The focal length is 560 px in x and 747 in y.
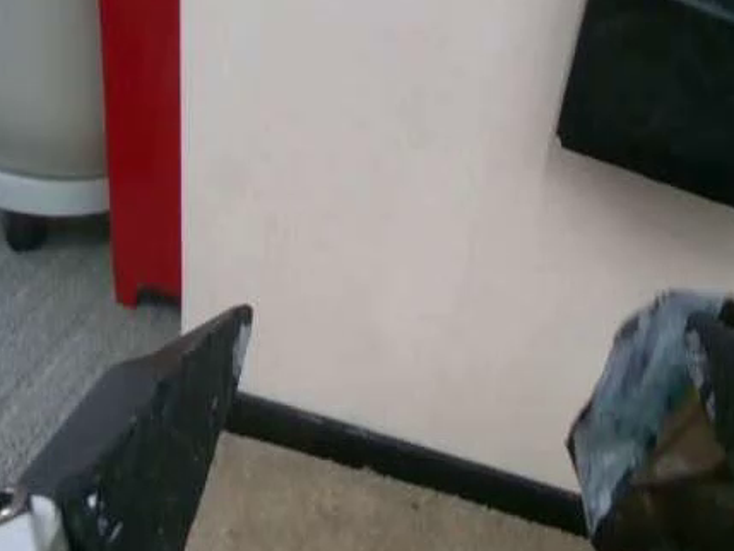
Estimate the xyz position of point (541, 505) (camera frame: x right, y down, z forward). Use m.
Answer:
(0.243, 0.239, 0.732)

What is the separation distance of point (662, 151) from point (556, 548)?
430mm

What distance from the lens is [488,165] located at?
58.0 cm

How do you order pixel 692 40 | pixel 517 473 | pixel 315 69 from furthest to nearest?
pixel 517 473 > pixel 315 69 > pixel 692 40

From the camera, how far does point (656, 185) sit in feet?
1.82

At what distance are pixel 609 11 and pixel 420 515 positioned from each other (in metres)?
0.51

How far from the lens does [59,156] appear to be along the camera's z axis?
0.92 metres

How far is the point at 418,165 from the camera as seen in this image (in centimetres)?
59.5

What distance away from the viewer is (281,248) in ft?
2.17

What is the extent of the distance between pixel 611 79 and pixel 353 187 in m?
0.28

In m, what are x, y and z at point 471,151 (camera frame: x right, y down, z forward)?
(0.111, -0.097, 0.579)

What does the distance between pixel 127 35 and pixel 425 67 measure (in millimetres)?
418

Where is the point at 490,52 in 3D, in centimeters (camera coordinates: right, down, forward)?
(12.1, -16.2, 53.8)

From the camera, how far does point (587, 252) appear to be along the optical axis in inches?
23.33

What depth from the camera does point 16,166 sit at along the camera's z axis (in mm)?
927

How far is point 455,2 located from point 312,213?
230 mm

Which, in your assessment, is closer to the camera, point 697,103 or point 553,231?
point 697,103

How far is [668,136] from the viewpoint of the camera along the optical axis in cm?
50.4

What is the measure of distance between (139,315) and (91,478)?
892 mm

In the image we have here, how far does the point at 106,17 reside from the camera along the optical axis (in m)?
0.75

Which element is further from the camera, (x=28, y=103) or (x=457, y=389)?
(x=28, y=103)

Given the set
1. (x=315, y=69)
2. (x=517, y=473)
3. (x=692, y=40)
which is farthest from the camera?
(x=517, y=473)
